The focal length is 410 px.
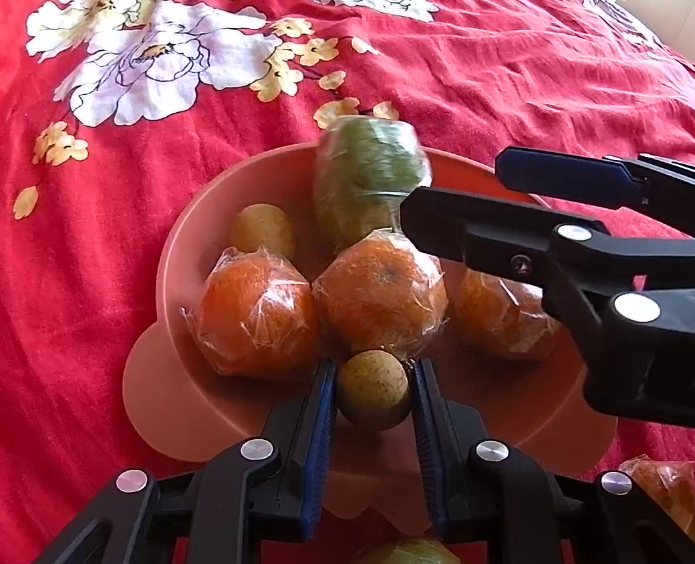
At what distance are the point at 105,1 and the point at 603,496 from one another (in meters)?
0.444

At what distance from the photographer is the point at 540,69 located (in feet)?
0.769

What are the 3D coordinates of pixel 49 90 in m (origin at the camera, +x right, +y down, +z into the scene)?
(-0.196, -0.122, 0.194)

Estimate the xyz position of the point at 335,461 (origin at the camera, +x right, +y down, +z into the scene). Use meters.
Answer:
(-0.004, 0.050, 0.108)

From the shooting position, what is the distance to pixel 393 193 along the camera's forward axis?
0.444ft

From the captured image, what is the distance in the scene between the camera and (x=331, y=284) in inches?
4.83

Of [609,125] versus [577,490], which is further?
[609,125]

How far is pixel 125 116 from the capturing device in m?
0.178

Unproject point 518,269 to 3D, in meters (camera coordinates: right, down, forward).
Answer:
(0.038, -0.003, 0.086)

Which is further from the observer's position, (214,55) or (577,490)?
(214,55)

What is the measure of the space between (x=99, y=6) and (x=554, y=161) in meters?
0.381

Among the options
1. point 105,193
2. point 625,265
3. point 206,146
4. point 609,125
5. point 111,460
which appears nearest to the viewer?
point 625,265

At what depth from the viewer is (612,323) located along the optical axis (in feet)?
0.176

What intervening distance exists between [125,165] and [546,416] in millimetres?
195

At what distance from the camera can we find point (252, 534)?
0.063 meters

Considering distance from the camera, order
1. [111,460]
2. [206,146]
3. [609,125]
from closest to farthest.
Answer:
1. [111,460]
2. [206,146]
3. [609,125]

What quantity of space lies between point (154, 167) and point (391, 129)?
10.4 cm

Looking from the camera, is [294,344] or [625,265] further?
[294,344]

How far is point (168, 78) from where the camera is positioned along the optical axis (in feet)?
0.642

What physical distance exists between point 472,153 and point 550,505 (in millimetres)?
169

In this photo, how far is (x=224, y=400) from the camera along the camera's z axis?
0.115 meters

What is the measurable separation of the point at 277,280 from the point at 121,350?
61 mm

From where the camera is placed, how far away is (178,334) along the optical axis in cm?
12.1
